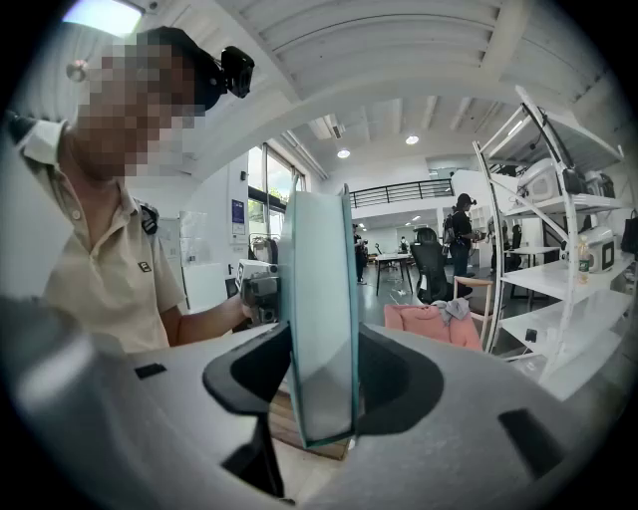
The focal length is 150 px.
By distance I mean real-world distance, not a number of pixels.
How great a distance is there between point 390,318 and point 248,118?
7.706 feet

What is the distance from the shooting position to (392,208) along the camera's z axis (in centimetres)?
644.0

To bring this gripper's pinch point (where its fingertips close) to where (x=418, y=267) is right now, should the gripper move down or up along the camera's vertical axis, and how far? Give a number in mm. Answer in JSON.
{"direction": "down", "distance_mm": 166}

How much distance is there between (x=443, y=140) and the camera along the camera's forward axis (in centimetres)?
505.6

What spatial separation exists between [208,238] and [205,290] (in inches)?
37.77

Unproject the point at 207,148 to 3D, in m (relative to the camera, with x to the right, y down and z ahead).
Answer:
(-1.565, -1.411, 1.571)

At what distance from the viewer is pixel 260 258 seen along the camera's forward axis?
3.25m

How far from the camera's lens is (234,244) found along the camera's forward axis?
8.815 feet

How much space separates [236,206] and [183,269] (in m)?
1.76

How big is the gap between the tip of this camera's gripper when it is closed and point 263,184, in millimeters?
4696

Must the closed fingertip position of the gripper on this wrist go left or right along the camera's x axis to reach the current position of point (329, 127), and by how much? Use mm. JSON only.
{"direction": "right", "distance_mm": 328}

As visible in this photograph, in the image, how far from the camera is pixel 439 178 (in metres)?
5.74

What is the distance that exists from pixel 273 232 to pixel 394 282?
3.74 meters

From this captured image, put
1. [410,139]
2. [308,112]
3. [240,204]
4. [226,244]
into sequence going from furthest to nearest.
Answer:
[410,139] > [240,204] > [226,244] > [308,112]

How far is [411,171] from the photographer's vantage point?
597.7 cm

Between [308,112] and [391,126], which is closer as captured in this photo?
[308,112]

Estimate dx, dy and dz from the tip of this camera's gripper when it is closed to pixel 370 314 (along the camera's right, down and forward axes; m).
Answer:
(0.825, 0.999, 2.171)

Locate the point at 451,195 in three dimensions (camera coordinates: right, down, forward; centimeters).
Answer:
(611.2, -253.4, 549.1)

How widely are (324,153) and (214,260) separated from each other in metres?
6.63

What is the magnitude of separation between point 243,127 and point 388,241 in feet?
22.71

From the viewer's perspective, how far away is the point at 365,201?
690.0cm

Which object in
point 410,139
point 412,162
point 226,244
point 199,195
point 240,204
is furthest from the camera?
point 412,162

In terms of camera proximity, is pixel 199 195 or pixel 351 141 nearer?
pixel 199 195

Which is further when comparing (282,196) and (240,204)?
(282,196)

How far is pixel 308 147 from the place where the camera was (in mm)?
5601

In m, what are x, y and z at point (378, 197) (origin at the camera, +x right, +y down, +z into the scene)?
(2.765, -2.486, 6.686)

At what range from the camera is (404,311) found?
1.03 m
